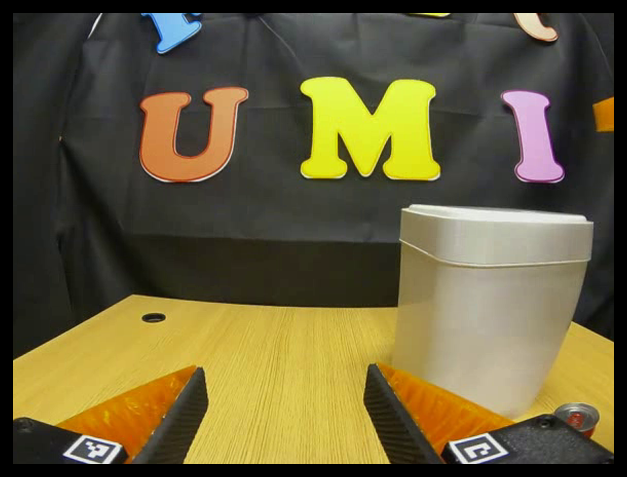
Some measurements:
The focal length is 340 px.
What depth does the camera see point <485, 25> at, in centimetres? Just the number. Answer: 68.6
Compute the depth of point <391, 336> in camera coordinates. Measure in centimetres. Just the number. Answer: 60.0
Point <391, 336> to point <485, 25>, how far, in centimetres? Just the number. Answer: 100.7
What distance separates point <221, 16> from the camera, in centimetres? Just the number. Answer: 73.1
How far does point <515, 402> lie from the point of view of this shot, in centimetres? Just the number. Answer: 27.6
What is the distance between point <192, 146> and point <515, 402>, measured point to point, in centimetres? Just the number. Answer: 85.9
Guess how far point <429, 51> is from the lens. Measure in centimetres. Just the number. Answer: 71.4
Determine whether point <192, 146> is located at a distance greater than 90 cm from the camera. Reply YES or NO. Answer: NO
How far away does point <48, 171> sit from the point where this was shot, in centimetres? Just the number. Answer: 66.0
